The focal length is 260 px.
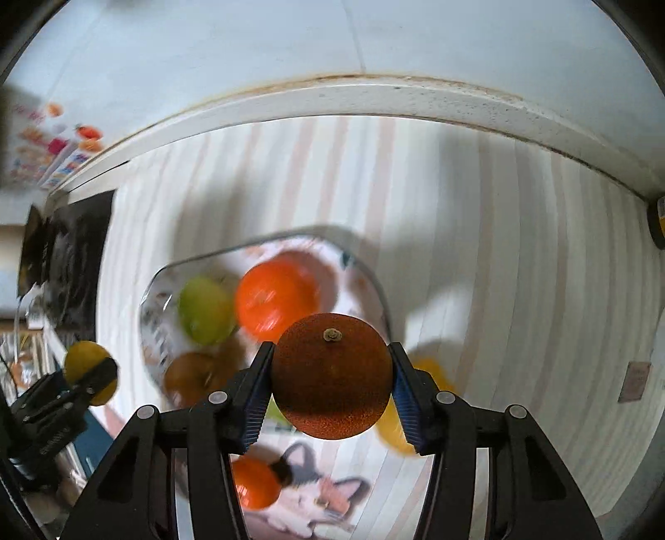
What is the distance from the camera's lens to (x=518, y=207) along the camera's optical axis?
168 mm

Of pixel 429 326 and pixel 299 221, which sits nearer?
pixel 429 326

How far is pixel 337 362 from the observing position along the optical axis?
3.43 inches

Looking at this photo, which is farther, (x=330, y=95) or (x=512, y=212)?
(x=330, y=95)

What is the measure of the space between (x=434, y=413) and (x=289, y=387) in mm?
51

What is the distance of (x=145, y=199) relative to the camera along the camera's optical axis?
28.0 centimetres

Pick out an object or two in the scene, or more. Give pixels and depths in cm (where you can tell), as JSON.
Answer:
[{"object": "plate", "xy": [152, 299]}, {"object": "dark orange fruit", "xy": [331, 376], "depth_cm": 8.5}]

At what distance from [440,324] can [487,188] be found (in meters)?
0.12

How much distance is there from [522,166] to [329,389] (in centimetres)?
24.0

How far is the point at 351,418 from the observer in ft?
0.28

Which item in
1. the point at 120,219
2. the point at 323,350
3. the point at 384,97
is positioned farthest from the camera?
the point at 120,219

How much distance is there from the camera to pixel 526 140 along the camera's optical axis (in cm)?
16.5

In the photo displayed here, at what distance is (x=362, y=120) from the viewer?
20.7cm

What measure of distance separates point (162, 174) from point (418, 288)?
0.34 meters

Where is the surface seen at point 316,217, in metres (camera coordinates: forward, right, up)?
(0.212, -0.012, 0.055)

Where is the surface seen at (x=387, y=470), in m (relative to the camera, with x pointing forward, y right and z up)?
(0.180, 0.050, -0.168)

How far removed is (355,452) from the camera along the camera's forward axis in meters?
0.19

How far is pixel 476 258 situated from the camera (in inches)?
6.98
